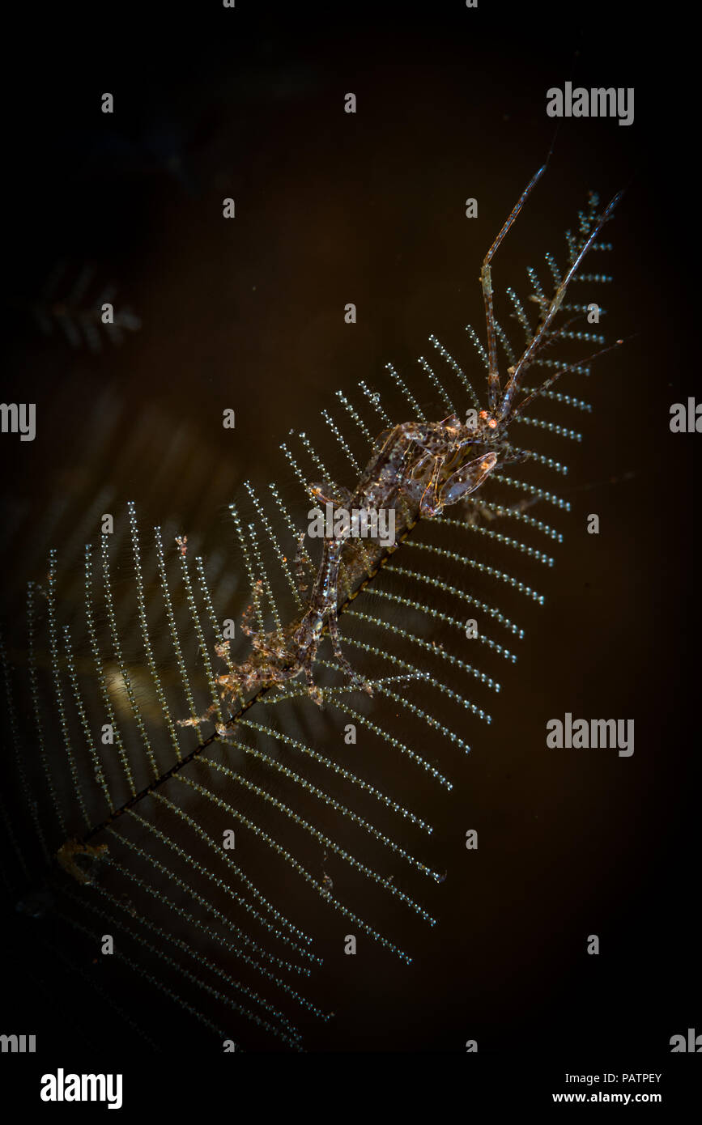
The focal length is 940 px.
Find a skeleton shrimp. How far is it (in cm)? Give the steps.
Position in the image: (405, 479)
Endpoints: (193, 723), (617, 196)
Size in the image = sqrt((617 - 193)^2 + (723 - 196)^2) = 676 px
Physical size ≈ 2.8 cm
Depth = focal length * physical size / size in the image = 940 * 2.8 / 676 = 3.9 cm
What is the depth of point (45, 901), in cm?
4.2
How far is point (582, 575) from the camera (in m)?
0.039
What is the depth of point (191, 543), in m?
0.041
